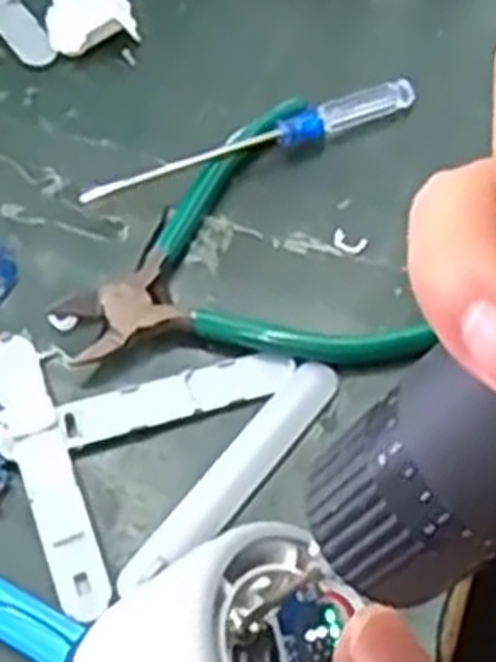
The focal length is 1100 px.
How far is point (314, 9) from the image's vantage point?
0.435m

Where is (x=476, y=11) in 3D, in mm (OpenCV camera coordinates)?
(90, -126, 424)

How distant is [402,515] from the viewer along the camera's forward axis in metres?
0.183

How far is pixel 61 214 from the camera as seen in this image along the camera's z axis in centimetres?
39.4

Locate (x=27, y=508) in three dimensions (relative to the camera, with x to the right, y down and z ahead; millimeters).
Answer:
(-67, 54, 343)

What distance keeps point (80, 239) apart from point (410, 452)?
231mm

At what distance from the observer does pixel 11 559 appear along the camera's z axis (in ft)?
1.104

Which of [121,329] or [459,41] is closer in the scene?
[121,329]

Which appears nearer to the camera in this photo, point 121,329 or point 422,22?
point 121,329

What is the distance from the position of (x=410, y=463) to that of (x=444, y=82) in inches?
10.55

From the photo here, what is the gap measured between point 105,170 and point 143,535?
0.140 m

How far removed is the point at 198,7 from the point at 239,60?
32mm

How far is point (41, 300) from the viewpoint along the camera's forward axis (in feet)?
1.234

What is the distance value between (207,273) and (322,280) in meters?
0.040

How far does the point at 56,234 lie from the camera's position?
389 millimetres

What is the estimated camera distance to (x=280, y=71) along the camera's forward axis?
1.384 ft

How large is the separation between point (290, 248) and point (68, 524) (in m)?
0.120

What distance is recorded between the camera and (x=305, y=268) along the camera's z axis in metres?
0.381

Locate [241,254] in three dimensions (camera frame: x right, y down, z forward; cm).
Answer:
(-0.2, -2.7, 38.5)

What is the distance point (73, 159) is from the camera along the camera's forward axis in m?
0.408
